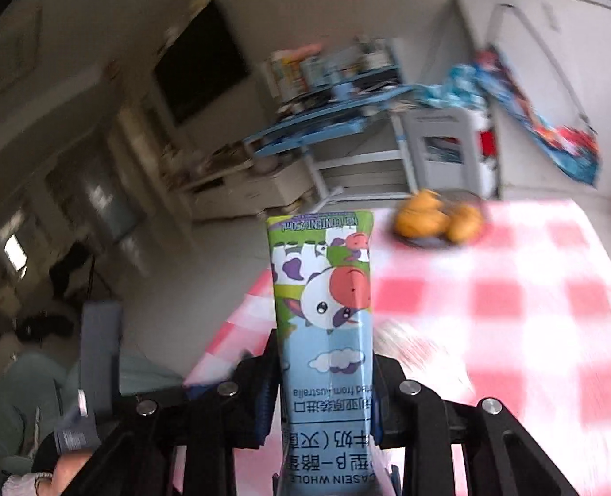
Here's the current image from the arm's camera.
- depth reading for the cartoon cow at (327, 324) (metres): 0.081
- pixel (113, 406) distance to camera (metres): 0.110
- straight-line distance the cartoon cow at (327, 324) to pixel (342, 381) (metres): 0.019
